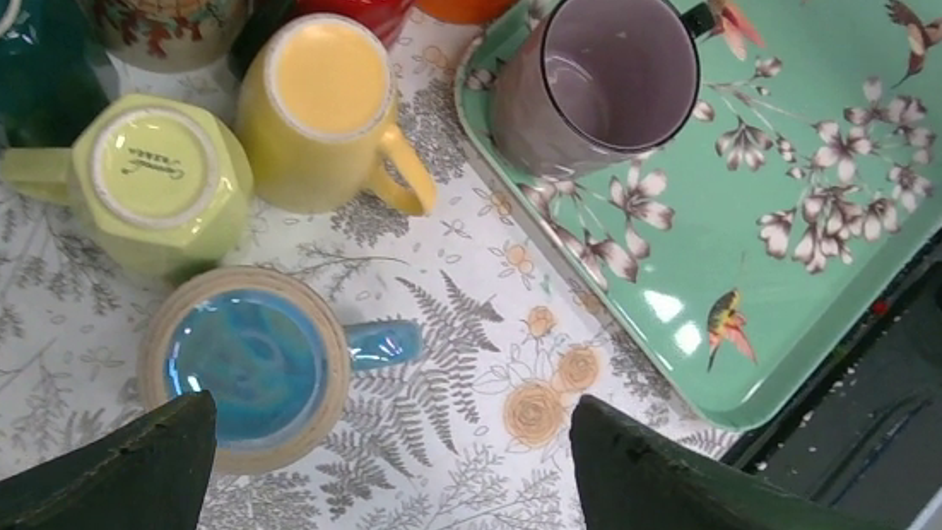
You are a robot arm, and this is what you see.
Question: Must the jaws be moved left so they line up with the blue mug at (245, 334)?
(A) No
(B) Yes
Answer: (B)

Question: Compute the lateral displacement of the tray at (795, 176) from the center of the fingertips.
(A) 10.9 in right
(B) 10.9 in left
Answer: (A)

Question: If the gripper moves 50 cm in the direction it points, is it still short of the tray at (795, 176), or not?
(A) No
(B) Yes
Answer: (A)

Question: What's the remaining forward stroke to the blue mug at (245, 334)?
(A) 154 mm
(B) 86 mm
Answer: (B)

